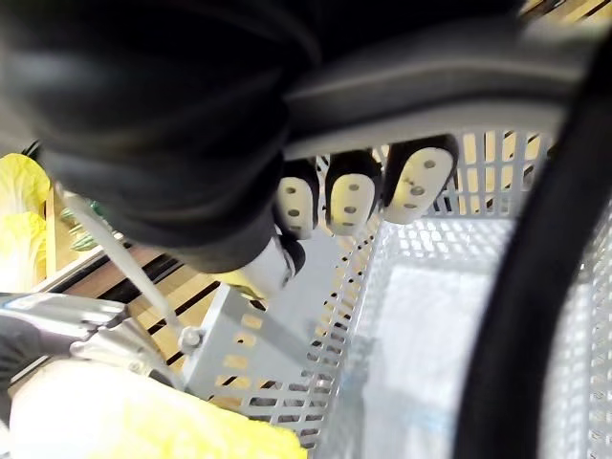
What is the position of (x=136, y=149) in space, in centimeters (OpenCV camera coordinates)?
(-2.8, -1.6, 5.0)

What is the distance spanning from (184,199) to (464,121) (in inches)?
2.44

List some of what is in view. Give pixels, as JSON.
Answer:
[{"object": "mesh wall", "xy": [287, 368]}]

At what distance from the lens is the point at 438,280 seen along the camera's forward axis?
1.069 feet

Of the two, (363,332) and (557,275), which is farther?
(363,332)

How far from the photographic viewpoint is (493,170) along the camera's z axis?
27.1 centimetres

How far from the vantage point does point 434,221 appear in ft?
1.16

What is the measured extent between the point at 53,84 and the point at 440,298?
1.133ft

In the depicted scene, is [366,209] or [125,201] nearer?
[125,201]

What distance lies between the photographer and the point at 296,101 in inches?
2.43

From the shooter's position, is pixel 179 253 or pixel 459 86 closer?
pixel 459 86

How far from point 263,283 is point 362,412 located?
0.26 m

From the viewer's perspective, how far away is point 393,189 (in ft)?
0.33

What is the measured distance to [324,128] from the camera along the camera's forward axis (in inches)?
2.64

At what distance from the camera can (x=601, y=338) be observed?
0.776ft

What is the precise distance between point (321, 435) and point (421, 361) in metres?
0.12

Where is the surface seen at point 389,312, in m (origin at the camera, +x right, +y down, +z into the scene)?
(0.104, 0.081, 0.329)

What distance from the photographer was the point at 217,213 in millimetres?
68
